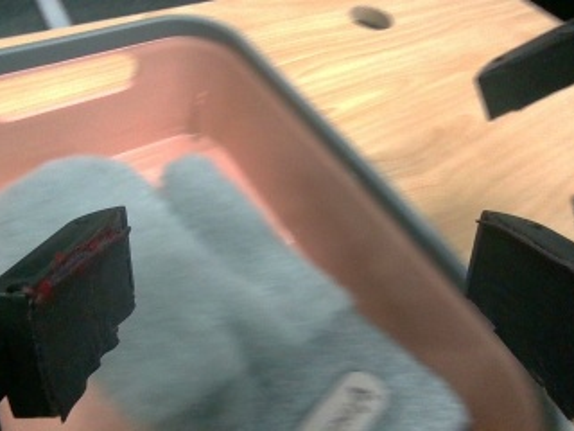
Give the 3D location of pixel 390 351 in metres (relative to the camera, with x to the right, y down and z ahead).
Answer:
(0.041, 0.054, 0.157)

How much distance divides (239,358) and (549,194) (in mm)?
292

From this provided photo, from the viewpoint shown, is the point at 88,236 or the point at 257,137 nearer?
the point at 88,236

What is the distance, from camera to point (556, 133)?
379mm

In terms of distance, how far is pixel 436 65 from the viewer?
0.411 meters

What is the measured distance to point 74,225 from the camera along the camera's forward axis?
8.1 cm

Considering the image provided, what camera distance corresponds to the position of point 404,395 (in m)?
0.146

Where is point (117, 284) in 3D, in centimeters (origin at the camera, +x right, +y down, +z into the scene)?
(-3.8, 1.5, 8.4)

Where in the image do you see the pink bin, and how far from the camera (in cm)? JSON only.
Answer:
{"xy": [348, 225], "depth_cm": 20.0}

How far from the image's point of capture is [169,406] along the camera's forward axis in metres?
0.166

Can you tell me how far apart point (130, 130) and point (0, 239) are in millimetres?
103

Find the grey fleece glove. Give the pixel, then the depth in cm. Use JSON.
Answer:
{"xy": [243, 342], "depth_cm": 18.1}

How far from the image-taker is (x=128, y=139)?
260 mm

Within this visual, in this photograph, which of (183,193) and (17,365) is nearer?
(17,365)

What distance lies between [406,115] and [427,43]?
134 mm

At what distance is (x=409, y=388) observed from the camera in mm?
148

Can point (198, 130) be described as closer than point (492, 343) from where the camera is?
No

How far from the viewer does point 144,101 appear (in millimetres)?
247

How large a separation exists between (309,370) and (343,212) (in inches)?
3.16
